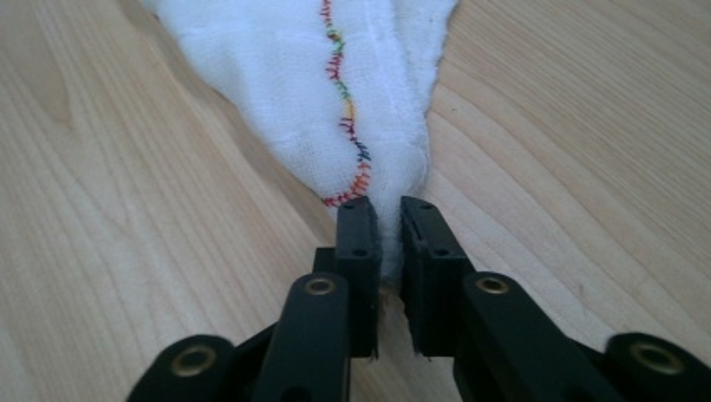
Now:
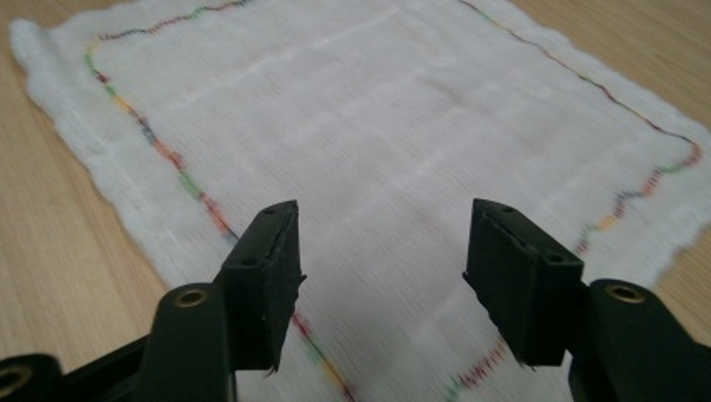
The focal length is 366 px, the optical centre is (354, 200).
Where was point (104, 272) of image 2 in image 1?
out of view
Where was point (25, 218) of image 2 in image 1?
out of view
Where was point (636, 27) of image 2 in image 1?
out of view
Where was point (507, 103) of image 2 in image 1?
out of view
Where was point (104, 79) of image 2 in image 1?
out of view
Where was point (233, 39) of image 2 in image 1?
out of view
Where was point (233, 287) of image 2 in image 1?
on the gripper
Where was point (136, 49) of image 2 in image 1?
out of view
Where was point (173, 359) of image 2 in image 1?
on the gripper
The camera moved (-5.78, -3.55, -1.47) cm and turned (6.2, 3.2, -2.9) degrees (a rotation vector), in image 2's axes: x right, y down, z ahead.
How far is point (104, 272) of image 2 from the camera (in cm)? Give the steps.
Match in image 1: out of view, so can't triangulate
Depth by eye ≈ 13.2 cm
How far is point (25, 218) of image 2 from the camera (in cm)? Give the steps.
Match in image 1: out of view, so can't triangulate
Depth by eye ≈ 13.9 cm
